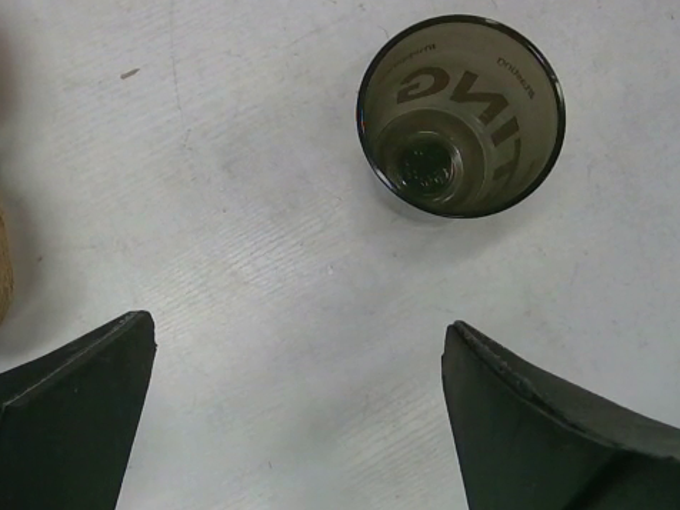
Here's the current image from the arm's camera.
Measured from the camera, the farther of the spot at (355, 340) and the spot at (472, 57) is the spot at (355, 340).
The z-distance from the camera to the spot at (663, 287) is 0.329 m.
The image puts the spot at (459, 35) at a depth of 0.253 m.
Seen from the camera, the spot at (669, 457) lies at a depth of 0.062 m.
The direct distance between the spot at (472, 57) and the spot at (355, 340) works out to 0.161 m.
Looking through the camera, the spot at (620, 352) is about 0.325 m away.
Looking through the camera, the spot at (457, 367) is about 0.132 m away.
